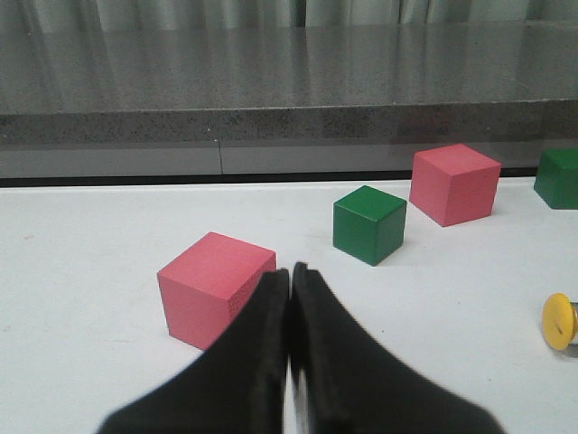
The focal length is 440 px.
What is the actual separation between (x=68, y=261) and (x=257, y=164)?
238 millimetres

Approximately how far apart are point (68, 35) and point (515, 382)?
1128mm

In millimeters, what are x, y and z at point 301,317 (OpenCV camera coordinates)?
(3, 27, 98)

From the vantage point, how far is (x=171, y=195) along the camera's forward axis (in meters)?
0.542

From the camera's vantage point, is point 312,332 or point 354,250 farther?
point 354,250

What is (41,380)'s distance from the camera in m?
0.309

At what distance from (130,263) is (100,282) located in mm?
32

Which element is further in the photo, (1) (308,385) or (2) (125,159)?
(2) (125,159)

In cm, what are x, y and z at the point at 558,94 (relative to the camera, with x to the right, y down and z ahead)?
(30.8, -11.7, 51.1)

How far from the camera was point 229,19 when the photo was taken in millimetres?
1066

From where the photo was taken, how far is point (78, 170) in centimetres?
56.2

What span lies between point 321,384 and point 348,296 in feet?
1.025

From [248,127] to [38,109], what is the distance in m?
0.253

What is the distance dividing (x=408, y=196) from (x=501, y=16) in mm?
779

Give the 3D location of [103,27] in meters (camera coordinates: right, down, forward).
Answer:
(-0.453, -0.411, 1.086)

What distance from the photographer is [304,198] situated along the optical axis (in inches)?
20.52

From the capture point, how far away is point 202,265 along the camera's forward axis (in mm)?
320

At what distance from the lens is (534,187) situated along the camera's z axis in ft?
1.684

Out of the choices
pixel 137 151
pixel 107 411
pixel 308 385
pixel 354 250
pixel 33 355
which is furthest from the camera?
pixel 137 151

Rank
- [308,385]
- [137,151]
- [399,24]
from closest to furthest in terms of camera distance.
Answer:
1. [308,385]
2. [137,151]
3. [399,24]

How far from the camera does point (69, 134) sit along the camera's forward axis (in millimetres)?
532

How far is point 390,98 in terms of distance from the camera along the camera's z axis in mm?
525

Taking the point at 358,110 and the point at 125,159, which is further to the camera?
the point at 125,159
